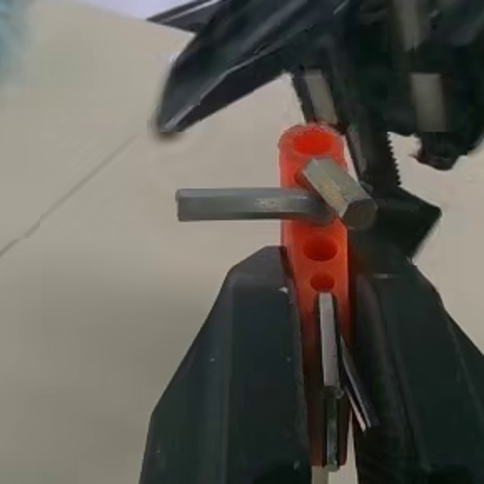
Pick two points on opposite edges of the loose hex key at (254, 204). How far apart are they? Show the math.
True span: about 2.0 cm
Edges: (175, 203), (324, 205)
Span in pixels = sqrt((324 - 175)^2 + (205 - 203)^2) = 149 px
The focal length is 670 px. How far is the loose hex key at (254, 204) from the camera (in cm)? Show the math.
Depth = focal length * true span / span in pixels = 670 * 2.0 / 149 = 9.0 cm
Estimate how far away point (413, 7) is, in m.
0.171
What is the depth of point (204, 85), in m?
0.141
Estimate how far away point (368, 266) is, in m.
0.082
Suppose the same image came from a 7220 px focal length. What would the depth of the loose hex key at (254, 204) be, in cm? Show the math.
Depth = focal length * true span / span in pixels = 7220 * 2.0 / 149 = 96.9 cm
